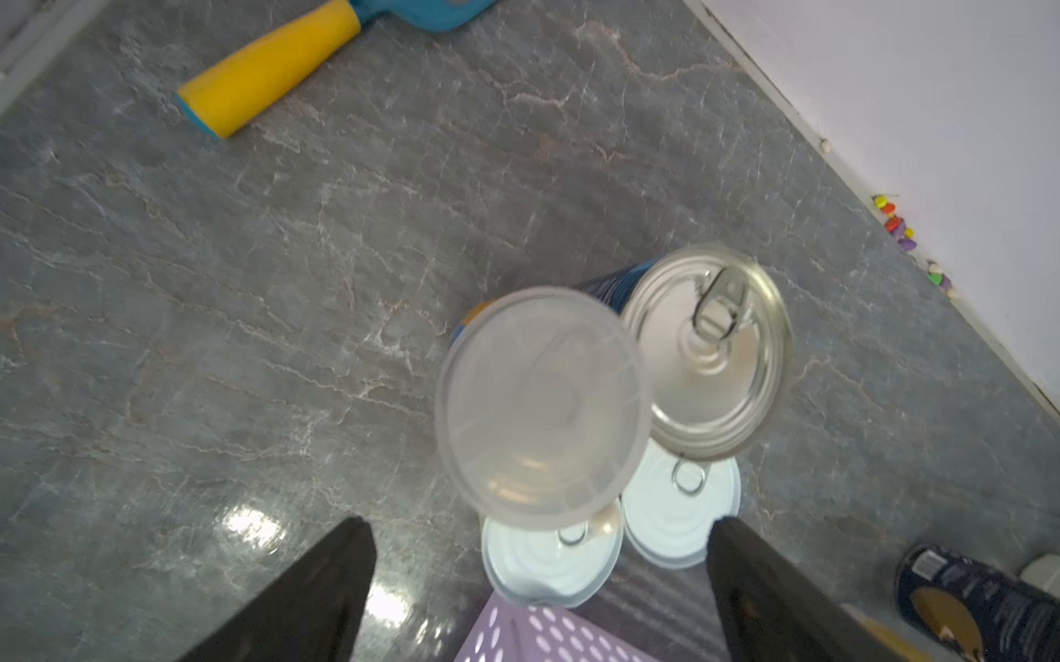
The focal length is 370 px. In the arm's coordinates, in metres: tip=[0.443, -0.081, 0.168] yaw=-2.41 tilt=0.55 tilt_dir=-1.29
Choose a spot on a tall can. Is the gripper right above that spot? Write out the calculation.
Tall can: pixel (969, 605)
Spot straight below the gripper: (524, 516)
Gap right in the picture ~ 0.371 m
Gap up in the picture ~ -0.149 m
Picture right, in the arm's axes = (cos(yaw), sin(yaw)) = (cos(-2.41), sin(-2.41)) = (-0.744, -0.668)
Picture up, in the arm's axes = (-sin(yaw), cos(yaw)) = (0.668, -0.744)
Move = gap right * picture right + gap up * picture up = 0.371 * (-0.744, -0.668) + (-0.149) * (0.668, -0.744) = (-0.376, -0.137) m
Target = tip + move = (0.443, -0.081) + (-0.376, -0.137) = (0.067, -0.218) m
Length of the move = sqrt((-0.376)**2 + (-0.137)**2) = 0.400 m
Lined up (within 0.02 m)? 0.400 >= 0.02, so no
